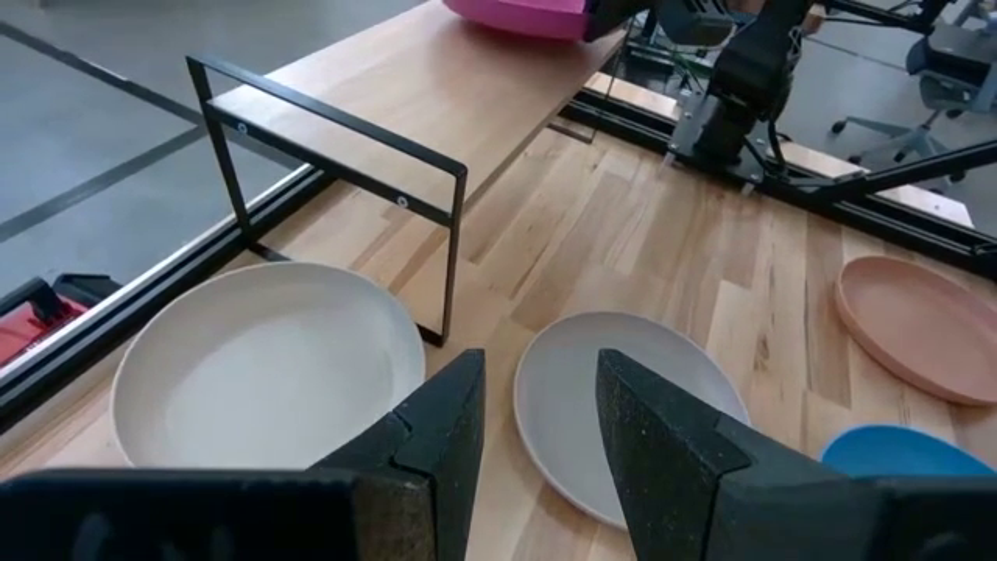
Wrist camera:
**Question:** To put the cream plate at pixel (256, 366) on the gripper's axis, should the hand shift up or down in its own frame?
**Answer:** down

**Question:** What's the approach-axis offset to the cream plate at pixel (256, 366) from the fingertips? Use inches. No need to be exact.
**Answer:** ~9 in

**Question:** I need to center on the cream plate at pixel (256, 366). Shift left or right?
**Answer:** left

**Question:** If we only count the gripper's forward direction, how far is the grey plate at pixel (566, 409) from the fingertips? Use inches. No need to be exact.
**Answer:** ~10 in

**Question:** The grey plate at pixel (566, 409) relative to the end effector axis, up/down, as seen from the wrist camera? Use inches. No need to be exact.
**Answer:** 7 in down

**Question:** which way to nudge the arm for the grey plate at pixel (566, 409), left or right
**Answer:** right

